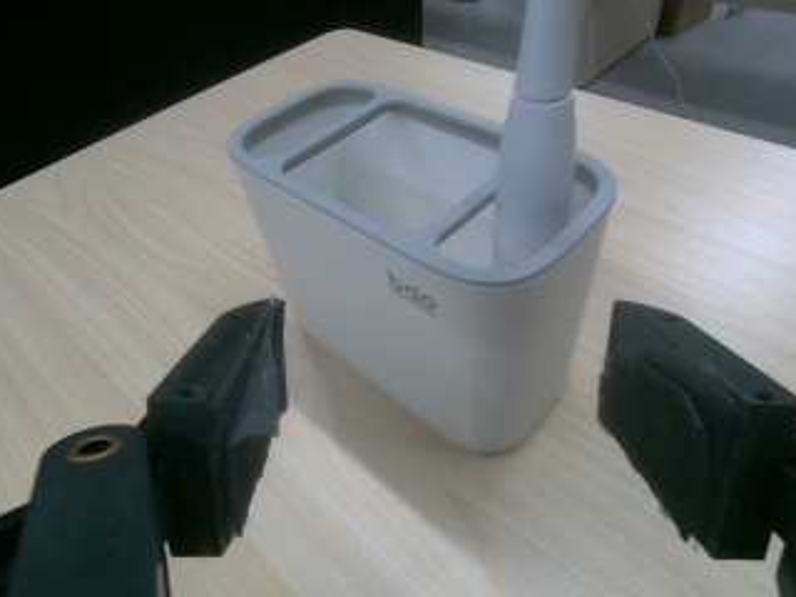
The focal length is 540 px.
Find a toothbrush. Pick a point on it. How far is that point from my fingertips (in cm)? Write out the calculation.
Where the fingertips would meet: pixel (437, 330), depth ≈ 11.2 cm
Toothbrush: pixel (536, 150), depth ≈ 15.4 cm
Forward = object depth - fingertip depth = 15.4 - 11.2 = 4.2 cm
Right of the fingertips ≈ 3.2 cm
Down from the fingertips ≈ -4.9 cm
Total distance = sqrt(forward^2 + right^2 + down^2) = sqrt(4.2^2 + 3.2^2 + (-4.9)^2) = 7.2 cm
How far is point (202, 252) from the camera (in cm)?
35.8
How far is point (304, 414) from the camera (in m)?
0.264
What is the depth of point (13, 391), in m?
0.293
